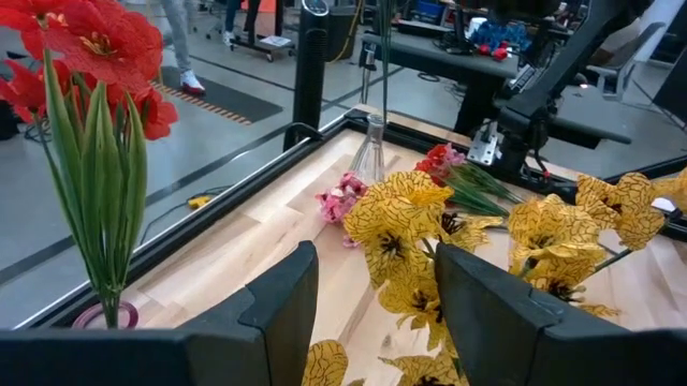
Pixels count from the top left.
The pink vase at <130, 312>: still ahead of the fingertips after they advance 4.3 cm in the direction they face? Yep.
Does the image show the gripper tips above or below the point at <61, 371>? In the image, the gripper tips are above the point at <61, 371>.
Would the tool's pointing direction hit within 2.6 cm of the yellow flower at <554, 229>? Nope.
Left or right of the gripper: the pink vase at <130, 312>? The answer is left.
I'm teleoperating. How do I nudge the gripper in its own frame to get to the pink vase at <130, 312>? Move 16.0 cm to the left, 10.1 cm down and 9.9 cm forward.
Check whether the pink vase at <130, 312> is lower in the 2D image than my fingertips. Yep.
